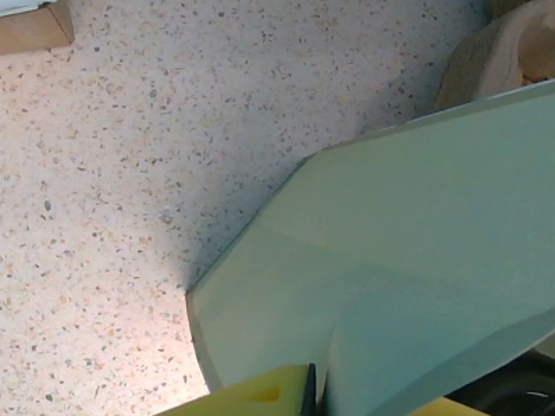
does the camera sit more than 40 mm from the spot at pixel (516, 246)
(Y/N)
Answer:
Y.
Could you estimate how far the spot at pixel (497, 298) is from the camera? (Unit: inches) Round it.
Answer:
About 3 in.
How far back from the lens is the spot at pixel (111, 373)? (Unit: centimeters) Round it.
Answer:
About 31 cm.
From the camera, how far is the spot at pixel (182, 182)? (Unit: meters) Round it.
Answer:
About 0.32 m.
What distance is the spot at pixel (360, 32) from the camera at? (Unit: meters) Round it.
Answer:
About 0.34 m.
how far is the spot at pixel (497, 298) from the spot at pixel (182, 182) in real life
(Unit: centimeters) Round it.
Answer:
About 26 cm.
